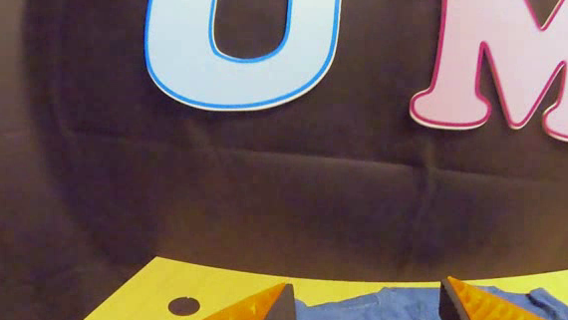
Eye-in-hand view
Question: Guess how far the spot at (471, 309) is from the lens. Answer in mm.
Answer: 90 millimetres.

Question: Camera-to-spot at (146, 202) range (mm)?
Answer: 486 millimetres.

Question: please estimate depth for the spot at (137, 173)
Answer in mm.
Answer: 470 millimetres.

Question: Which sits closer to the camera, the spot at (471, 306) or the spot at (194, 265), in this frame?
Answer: The spot at (471, 306).

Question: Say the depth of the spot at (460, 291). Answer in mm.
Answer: 104 millimetres.

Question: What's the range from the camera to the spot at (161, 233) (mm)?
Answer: 503 millimetres.

